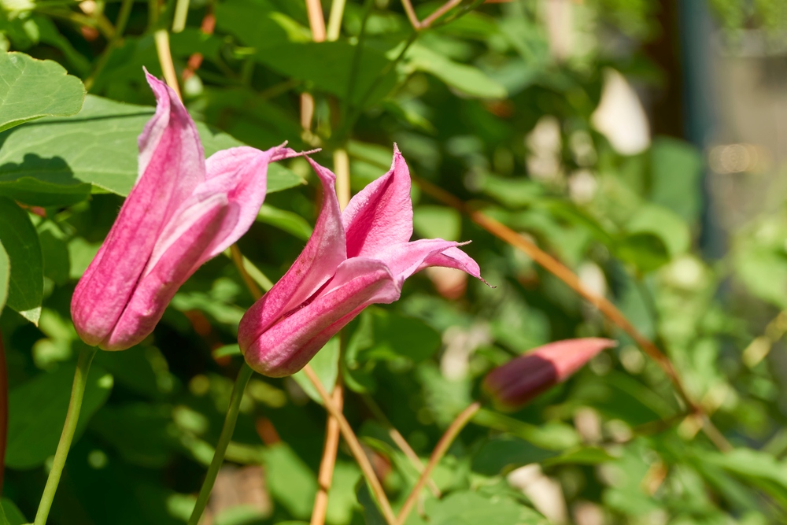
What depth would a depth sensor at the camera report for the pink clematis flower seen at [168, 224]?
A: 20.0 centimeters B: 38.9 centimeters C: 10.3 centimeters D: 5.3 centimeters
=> A
